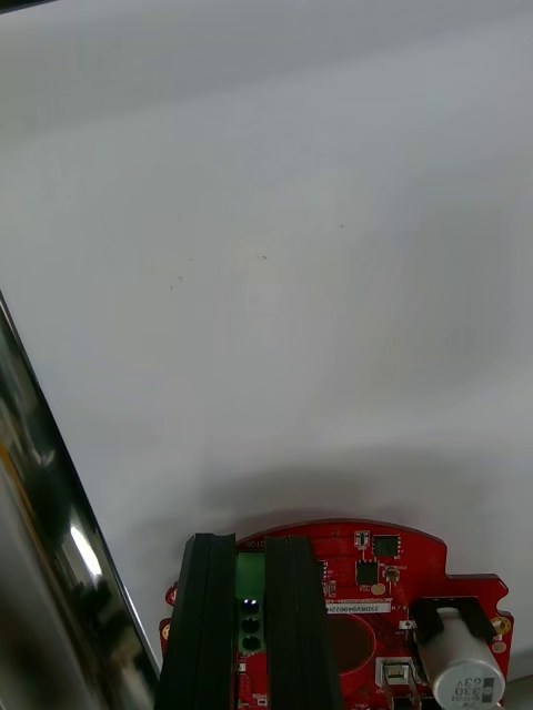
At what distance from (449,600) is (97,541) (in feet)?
0.309

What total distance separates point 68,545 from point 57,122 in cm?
9.9

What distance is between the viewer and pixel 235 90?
0.092 m

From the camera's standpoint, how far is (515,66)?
0.313 feet

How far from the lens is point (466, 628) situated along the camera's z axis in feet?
0.353

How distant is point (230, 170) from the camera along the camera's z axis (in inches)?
3.77

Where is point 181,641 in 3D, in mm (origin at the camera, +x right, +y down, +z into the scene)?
(-13, 51, 74)

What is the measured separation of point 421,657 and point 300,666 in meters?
0.059

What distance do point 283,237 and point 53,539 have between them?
93 mm

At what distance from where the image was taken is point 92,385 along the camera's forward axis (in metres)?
0.105

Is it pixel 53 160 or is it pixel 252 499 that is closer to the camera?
pixel 53 160

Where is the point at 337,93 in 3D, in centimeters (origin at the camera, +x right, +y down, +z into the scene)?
(1.8, -5.4, 9.4)

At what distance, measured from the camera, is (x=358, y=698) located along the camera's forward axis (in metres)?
0.114

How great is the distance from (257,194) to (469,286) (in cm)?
5.6

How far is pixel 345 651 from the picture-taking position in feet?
0.370

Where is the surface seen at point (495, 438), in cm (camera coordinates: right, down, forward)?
(6.5, 2.6, 11.8)

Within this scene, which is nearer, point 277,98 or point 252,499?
point 277,98

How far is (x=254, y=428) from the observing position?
11.1 cm

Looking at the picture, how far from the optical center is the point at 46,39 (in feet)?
0.285

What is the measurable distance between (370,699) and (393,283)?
0.109 meters

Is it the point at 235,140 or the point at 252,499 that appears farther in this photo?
the point at 252,499
